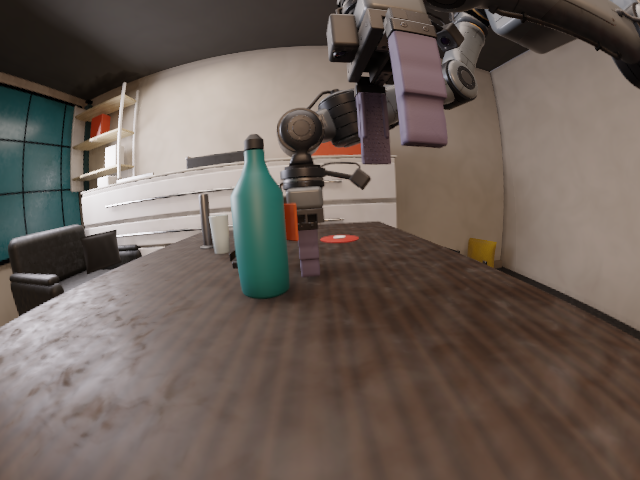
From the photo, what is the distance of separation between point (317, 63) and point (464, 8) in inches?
101.85

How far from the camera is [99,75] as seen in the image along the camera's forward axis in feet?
5.14

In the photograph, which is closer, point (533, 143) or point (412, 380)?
point (412, 380)

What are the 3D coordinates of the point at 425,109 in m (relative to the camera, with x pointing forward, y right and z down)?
(0.121, 0.061, -0.075)

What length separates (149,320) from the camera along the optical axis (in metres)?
0.23

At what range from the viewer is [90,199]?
1702 millimetres

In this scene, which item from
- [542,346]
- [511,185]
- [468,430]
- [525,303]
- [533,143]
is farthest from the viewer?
[511,185]

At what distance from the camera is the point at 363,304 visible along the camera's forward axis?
0.906 feet

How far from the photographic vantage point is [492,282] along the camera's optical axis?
0.29 m

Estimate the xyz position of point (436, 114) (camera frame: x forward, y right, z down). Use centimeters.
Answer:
(12.2, 6.8, -7.3)

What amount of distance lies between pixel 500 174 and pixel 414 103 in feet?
10.84

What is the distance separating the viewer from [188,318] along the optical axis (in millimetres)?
248

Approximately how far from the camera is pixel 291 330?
228 millimetres

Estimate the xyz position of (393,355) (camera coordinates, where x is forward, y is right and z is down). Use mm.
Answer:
(178, 58, 92)

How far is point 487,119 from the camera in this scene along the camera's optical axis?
234.2cm

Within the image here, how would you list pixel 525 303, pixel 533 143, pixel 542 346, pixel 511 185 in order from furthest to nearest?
1. pixel 511 185
2. pixel 533 143
3. pixel 525 303
4. pixel 542 346

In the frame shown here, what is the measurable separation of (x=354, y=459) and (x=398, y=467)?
0.02 m

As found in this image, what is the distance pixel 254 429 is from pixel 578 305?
2.72m

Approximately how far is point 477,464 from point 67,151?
3.73 m

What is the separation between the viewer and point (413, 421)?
0.361ft

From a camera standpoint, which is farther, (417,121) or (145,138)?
(145,138)

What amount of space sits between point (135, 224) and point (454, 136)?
11.024ft
